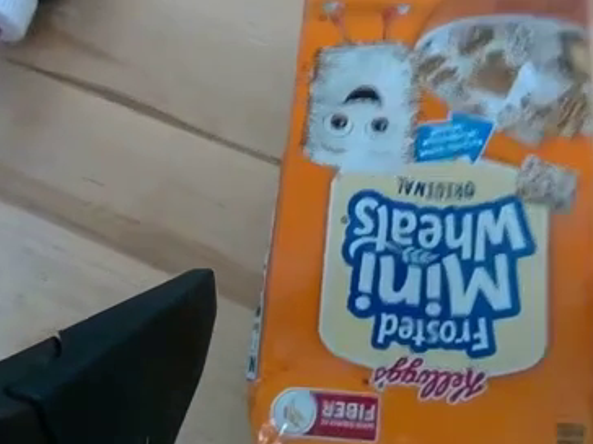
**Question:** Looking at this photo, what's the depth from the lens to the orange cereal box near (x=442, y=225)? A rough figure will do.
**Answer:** 12 cm

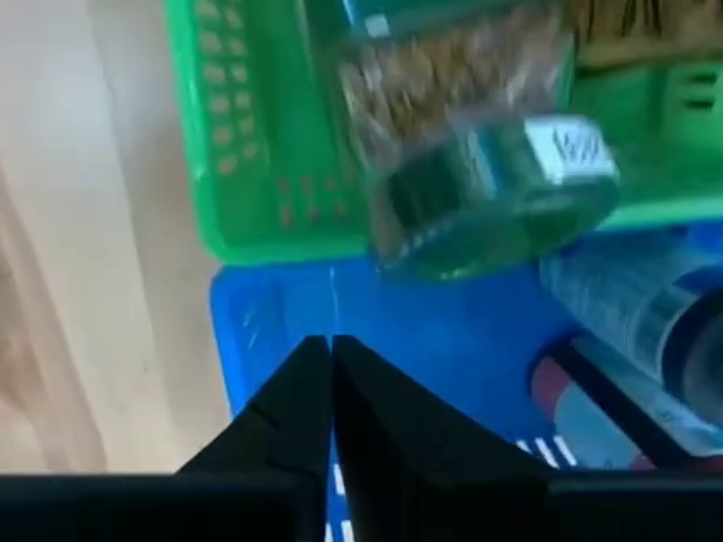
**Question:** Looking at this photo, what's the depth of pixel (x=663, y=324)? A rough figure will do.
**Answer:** 14 cm

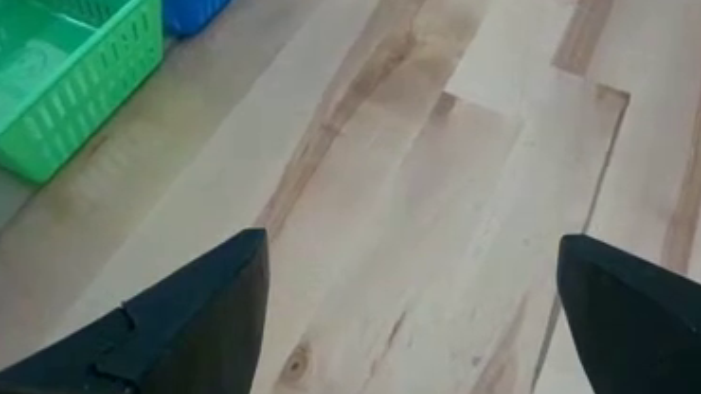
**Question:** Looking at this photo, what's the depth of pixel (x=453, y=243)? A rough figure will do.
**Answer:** 27 cm

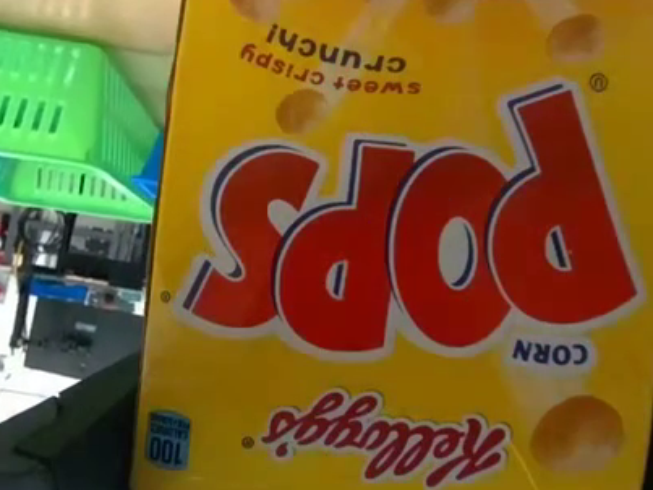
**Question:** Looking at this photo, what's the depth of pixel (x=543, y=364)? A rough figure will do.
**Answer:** 7 cm

